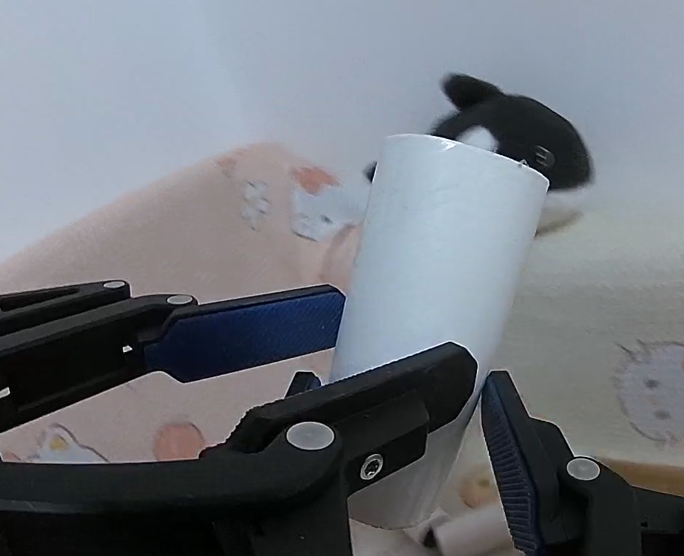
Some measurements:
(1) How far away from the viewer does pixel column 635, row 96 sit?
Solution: 0.332 m
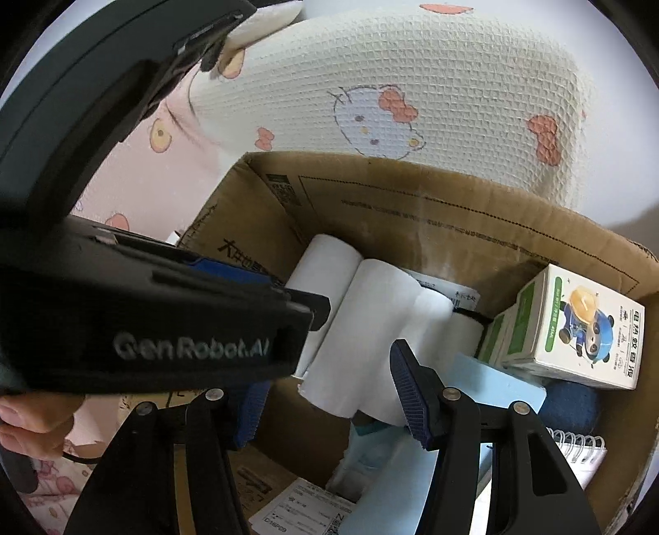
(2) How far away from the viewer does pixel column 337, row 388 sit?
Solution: 0.143 m
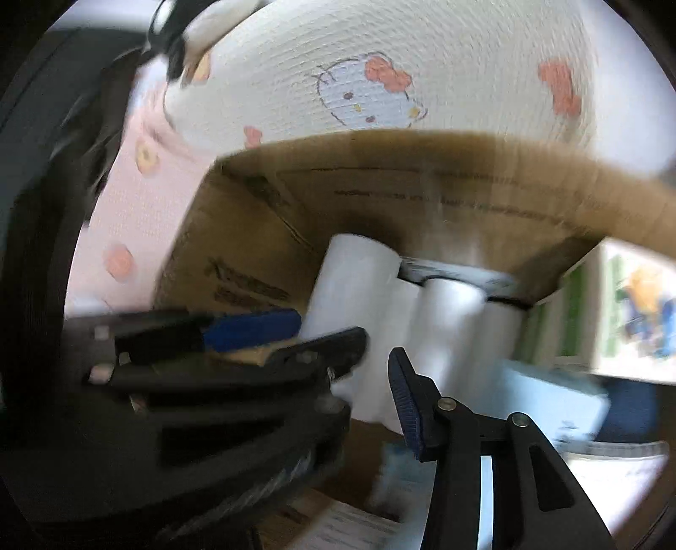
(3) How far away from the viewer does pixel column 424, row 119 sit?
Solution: 0.205 m
